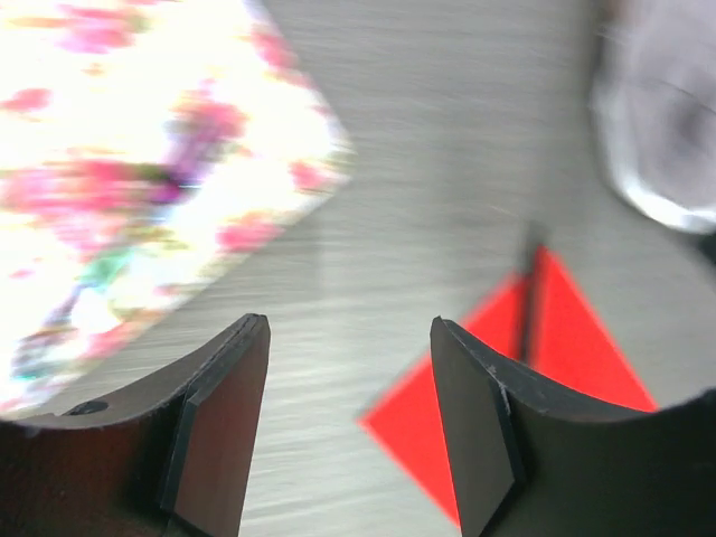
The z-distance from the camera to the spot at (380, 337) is 32 centimeters.
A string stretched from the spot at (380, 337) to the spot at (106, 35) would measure 26 centimeters.
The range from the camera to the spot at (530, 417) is 7 centimeters.
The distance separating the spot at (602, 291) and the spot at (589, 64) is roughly 18 centimeters.
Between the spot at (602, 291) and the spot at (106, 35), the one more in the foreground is the spot at (106, 35).
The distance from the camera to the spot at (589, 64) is 34 centimeters.
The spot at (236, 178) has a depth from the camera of 29 centimeters.
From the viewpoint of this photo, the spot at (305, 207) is 30 centimeters away.
